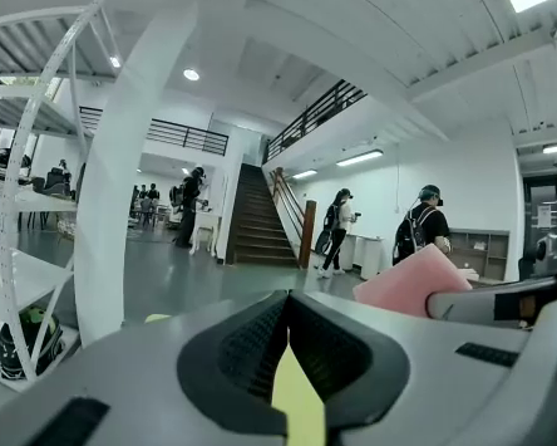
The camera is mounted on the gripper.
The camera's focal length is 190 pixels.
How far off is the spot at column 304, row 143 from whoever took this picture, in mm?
3850 millimetres

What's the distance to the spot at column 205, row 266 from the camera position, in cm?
266.3 centimetres

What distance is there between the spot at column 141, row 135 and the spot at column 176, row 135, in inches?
226.4 inches

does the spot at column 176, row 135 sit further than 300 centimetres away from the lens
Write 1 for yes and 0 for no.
1

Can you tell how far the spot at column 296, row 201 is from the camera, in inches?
157.5 inches

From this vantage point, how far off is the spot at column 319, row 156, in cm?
412.9 centimetres

